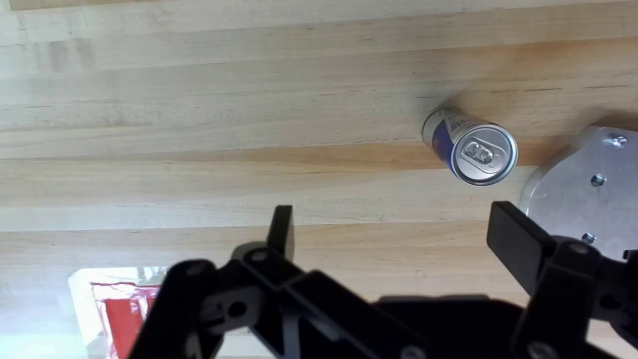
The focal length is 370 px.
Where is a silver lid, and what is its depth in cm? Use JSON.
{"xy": [490, 167], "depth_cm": 29.3}
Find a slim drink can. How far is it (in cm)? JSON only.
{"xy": [471, 146], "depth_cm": 28.9}
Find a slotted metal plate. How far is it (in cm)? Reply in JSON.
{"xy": [583, 206], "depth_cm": 41.7}
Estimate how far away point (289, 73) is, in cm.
42.1
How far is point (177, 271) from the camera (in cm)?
10.7
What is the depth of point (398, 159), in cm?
44.1
